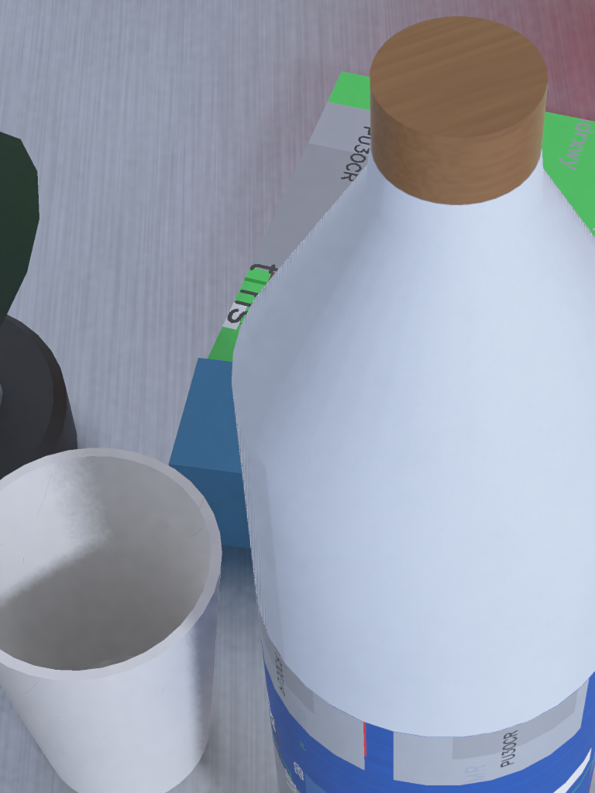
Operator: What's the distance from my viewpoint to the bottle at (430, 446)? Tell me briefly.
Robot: Looks like 33.1 centimetres.
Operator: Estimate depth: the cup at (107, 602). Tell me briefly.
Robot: About 56.9 centimetres from the camera.
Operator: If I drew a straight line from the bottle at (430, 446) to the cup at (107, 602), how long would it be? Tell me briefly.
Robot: It's about 25.8 centimetres.
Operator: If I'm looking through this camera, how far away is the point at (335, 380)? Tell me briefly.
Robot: Around 33.5 centimetres.
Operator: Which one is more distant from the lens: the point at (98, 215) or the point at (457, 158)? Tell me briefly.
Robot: Looks like the point at (98, 215).
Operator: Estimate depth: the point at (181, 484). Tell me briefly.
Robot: 51.3 centimetres from the camera.
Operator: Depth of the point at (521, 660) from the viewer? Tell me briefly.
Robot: Approximately 37.9 centimetres.
